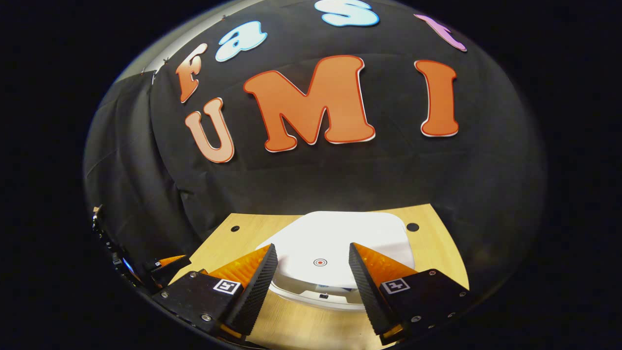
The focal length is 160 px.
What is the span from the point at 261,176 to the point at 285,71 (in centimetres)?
45.1

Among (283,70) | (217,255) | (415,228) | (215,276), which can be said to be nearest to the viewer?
(215,276)

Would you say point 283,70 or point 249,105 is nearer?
point 283,70

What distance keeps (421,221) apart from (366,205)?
259mm

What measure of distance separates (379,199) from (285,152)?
405 mm

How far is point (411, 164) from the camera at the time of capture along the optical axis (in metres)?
0.444

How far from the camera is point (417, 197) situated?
0.529m

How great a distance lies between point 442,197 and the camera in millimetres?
490

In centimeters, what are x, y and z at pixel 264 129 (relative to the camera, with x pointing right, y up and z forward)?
(-15.0, 17.0, 47.5)

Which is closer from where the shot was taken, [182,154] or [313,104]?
[313,104]

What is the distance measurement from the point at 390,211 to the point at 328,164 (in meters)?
0.376

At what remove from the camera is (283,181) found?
0.605m

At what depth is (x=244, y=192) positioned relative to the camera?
0.710 m

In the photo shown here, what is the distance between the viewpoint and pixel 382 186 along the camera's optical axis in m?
0.522

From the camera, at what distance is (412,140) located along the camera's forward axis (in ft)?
1.295

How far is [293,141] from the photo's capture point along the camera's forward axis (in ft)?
1.574

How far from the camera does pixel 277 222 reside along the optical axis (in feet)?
2.388

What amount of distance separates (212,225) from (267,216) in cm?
38.6

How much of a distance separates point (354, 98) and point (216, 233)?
3.073 feet

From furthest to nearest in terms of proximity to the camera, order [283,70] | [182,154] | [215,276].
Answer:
1. [182,154]
2. [283,70]
3. [215,276]

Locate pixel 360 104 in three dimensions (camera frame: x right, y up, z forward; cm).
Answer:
(13.2, 21.7, 36.8)

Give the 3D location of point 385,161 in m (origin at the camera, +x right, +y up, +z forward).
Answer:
(0.237, 0.052, 0.460)

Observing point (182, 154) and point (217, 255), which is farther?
point (182, 154)
